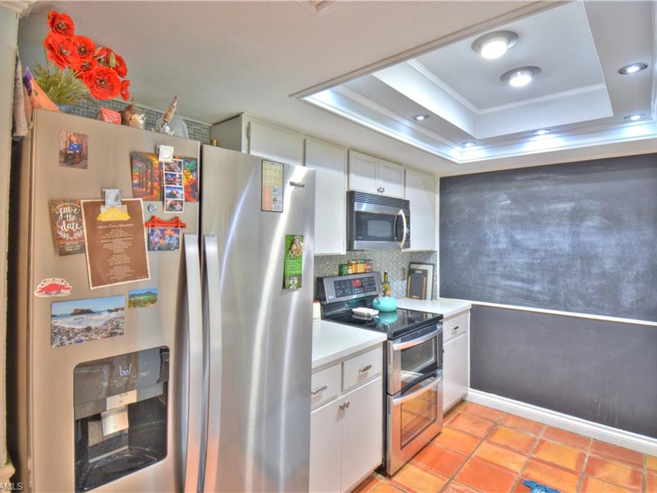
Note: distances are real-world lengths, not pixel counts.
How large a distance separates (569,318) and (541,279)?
36cm

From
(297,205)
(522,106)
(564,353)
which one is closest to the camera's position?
(297,205)

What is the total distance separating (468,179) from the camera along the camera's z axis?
333 centimetres

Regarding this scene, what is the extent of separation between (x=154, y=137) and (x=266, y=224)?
0.47 meters

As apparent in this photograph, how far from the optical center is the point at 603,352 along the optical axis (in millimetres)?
2669

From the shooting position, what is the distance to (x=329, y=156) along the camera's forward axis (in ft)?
7.70

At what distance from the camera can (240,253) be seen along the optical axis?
1.27 meters

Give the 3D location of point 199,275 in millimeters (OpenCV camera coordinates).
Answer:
(-402, 91, 1121)

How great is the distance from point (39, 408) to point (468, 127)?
2.62 meters

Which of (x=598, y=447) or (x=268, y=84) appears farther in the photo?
(x=598, y=447)

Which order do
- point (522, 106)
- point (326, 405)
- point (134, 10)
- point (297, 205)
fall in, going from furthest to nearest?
point (522, 106) > point (326, 405) > point (297, 205) > point (134, 10)

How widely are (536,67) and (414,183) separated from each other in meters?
1.43

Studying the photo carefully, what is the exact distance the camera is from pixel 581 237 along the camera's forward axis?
109 inches

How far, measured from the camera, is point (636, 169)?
254cm

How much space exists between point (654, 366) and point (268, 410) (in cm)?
284

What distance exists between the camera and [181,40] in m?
1.21

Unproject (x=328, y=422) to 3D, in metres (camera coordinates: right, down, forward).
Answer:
(0.00, 0.92, 1.84)

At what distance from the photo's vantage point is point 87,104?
1.58 metres

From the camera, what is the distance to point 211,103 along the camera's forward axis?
1742 millimetres

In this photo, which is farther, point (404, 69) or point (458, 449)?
point (458, 449)

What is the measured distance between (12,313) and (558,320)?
11.1ft

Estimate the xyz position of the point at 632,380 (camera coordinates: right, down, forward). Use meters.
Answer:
(2.27, 1.00, 2.54)

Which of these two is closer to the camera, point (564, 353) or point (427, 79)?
point (427, 79)
